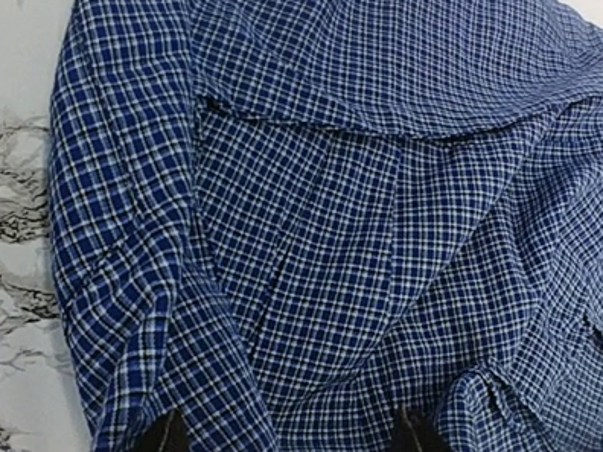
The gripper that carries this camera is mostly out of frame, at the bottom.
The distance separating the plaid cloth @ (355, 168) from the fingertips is 169 mm.
